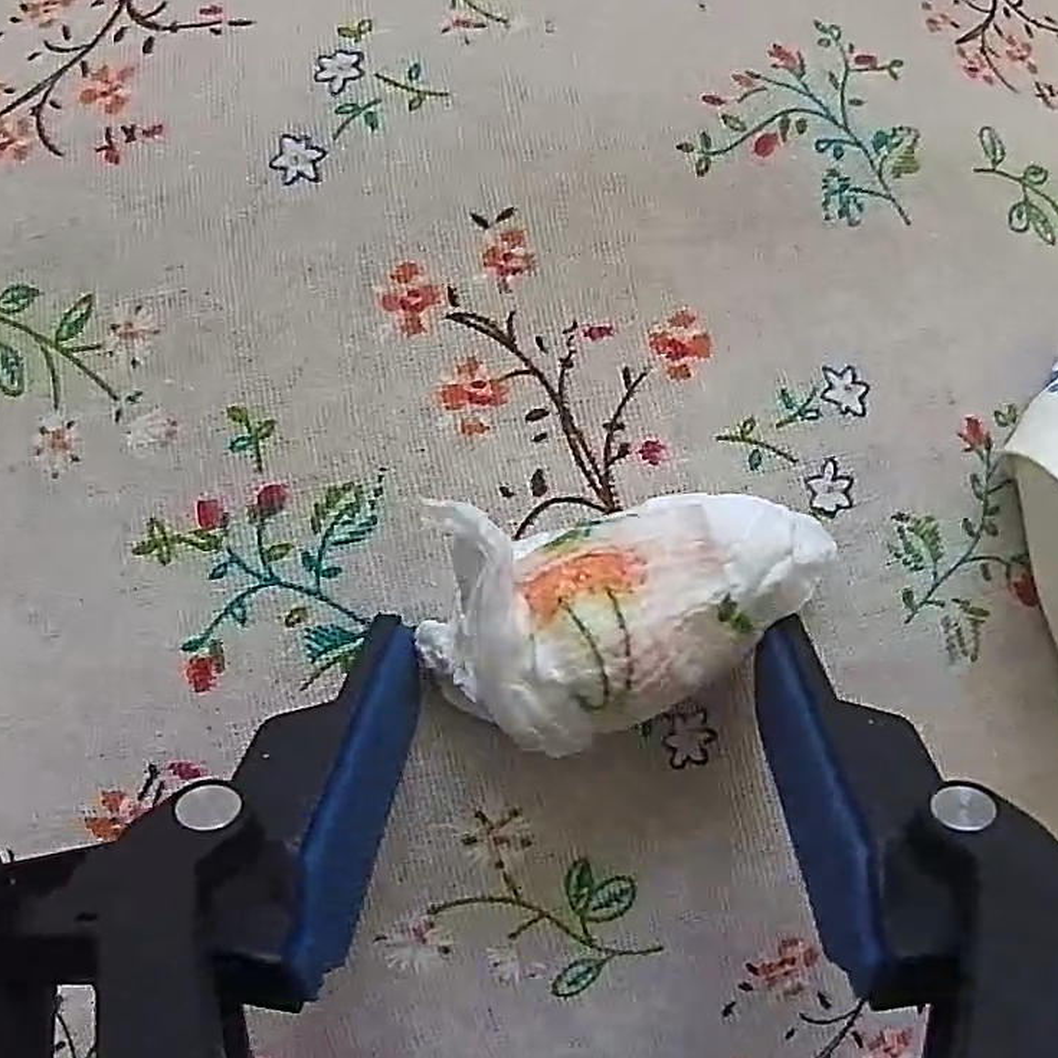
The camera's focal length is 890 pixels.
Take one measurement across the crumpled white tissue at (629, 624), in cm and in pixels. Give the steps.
True size ≈ 5.0 cm
Opposite edges: (416, 632), (781, 619)
Size in the image = √((781 − 416)² + (632 − 619)²) = 365 px
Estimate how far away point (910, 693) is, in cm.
13.5
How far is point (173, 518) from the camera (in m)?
0.123
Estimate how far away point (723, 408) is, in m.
0.145
